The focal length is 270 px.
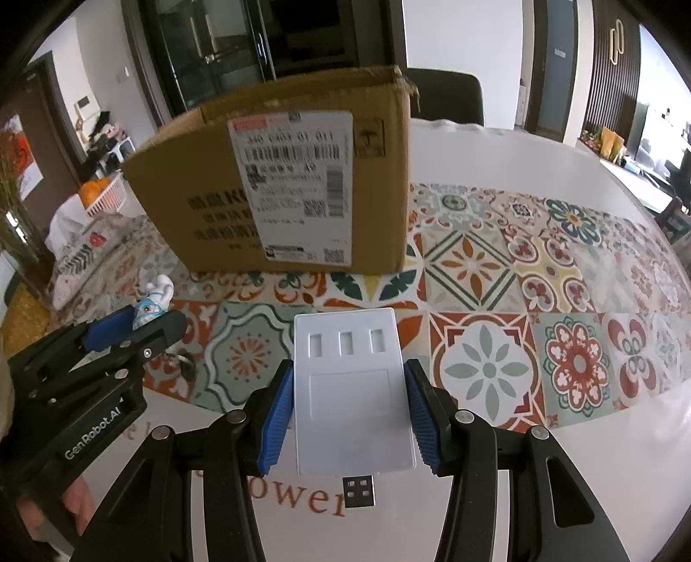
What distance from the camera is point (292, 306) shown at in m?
0.224

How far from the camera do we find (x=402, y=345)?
0.192 metres

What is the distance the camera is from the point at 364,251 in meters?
0.208

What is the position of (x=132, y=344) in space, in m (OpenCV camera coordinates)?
(-0.106, 0.023, 0.097)

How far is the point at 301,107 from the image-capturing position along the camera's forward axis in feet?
0.388

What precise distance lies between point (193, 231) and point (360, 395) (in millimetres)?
205

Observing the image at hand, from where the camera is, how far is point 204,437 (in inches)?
2.55

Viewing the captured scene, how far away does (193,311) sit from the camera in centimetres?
23.4

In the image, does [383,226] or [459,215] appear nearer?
[383,226]

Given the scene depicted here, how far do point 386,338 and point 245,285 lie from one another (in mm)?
174

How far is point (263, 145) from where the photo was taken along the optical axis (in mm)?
139

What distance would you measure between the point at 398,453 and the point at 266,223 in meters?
0.179

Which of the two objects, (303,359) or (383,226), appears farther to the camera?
(383,226)

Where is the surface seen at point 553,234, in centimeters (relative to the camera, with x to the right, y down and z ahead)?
(24.4, -7.6, 24.3)

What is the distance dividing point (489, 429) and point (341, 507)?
12.0 cm

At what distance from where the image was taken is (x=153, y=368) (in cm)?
19.9

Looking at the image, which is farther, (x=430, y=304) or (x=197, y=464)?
(x=430, y=304)
